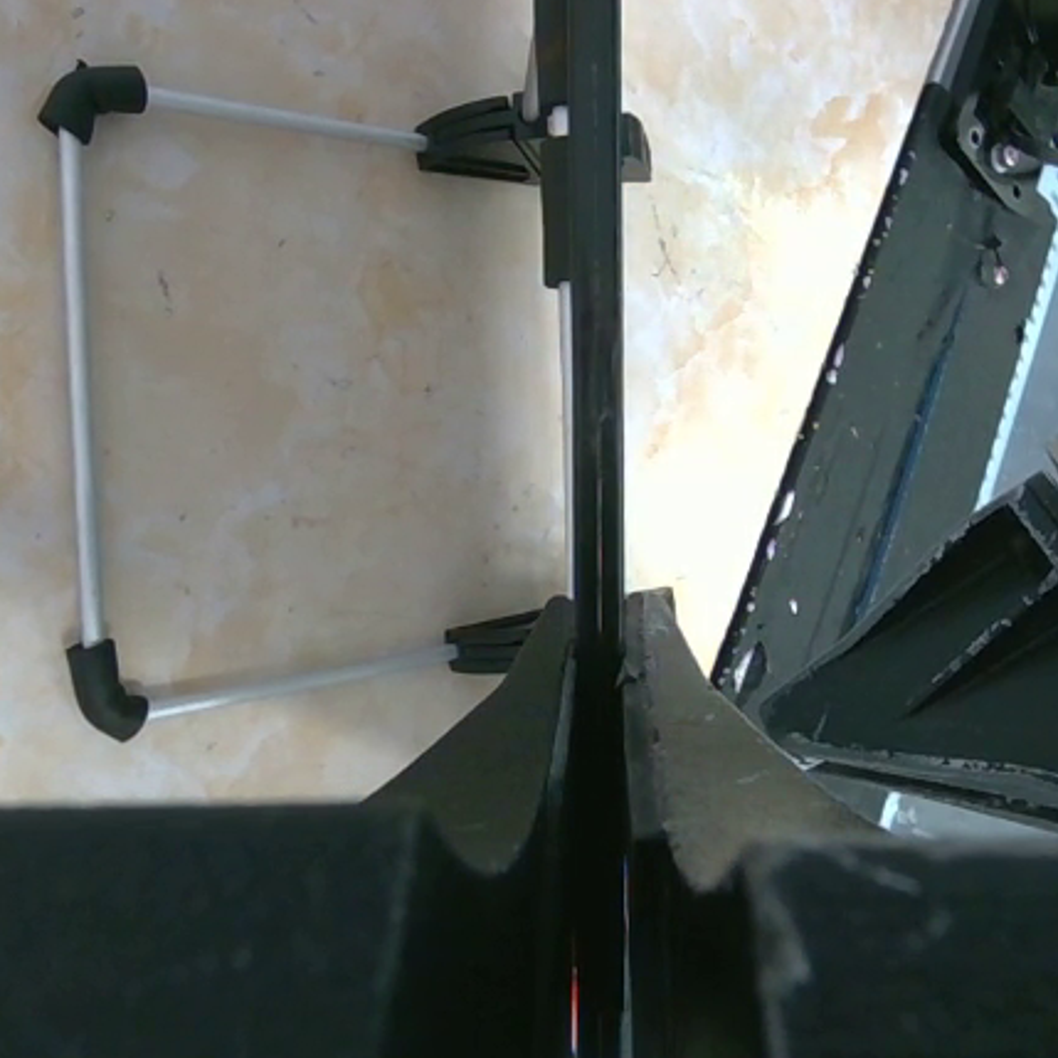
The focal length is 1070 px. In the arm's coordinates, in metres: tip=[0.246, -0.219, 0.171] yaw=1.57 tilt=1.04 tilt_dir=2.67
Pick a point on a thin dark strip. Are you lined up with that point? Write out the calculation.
Thin dark strip: at (590, 262)
Where the gripper would land if it went straight down: (227, 560)
Gap right in the image ≈ -0.023 m (measured in the arm's xy plane; from this camera angle, the point appears right of the landing spot)
Gap up in the image ≈ 0.042 m
Image right, in the arm's axes = (cos(yaw), sin(yaw)) = (cos(1.57), sin(1.57)) = (0.001, 1.000)
Image up, in the arm's axes = (-sin(yaw), cos(yaw)) = (-1.000, 0.001)
Move = gap right × image right + gap up × image up = -0.023 × (0.001, 1.000) + 0.042 × (-1.000, 0.001) = (-0.042, -0.023) m
New position = tip + move = (0.246, -0.219) + (-0.042, -0.023) = (0.204, -0.242) m
Distance to move = √((-0.042)² + (-0.023)²) = 0.048 m
Lined up (within 0.02 m)? 0.048 ≥ 0.02, so no
